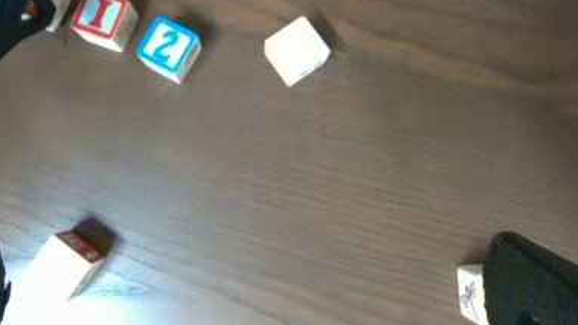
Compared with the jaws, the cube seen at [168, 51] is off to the left.
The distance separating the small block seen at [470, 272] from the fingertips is 252 mm.
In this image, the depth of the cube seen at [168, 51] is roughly 313 mm.
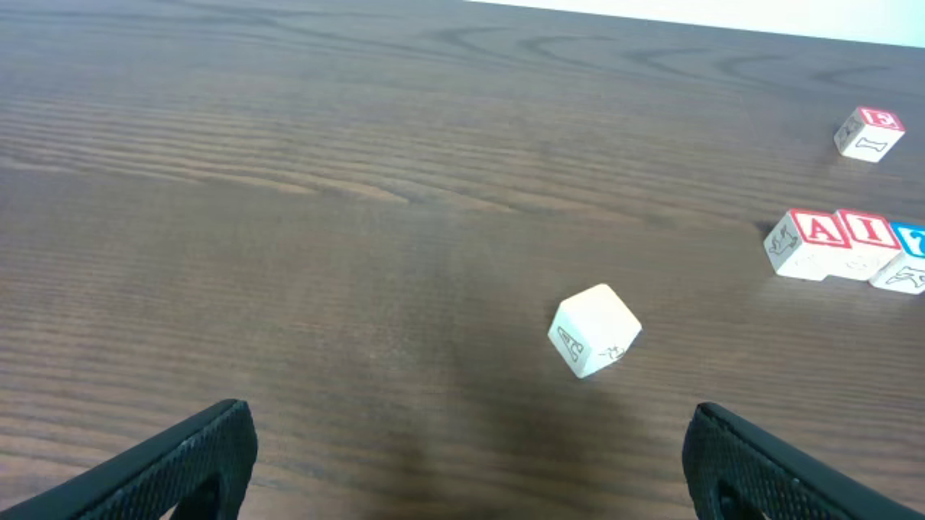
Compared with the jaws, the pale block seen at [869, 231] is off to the right.
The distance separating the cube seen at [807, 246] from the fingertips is 274 mm.
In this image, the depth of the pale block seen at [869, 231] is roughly 282 mm.
